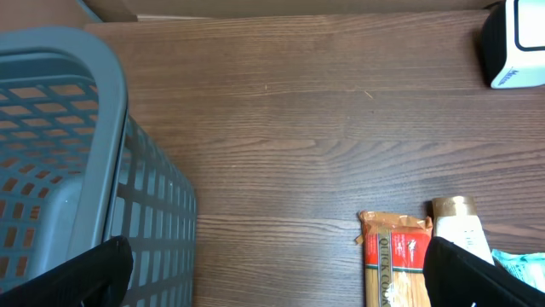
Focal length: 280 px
The z-distance from the camera to the spot at pixel x=337, y=257 is 386 mm.
The spot at pixel x=37, y=31 and the spot at pixel x=401, y=211 sit about 436 mm from each other.
The depth of the spot at pixel x=96, y=46 is 179 mm.
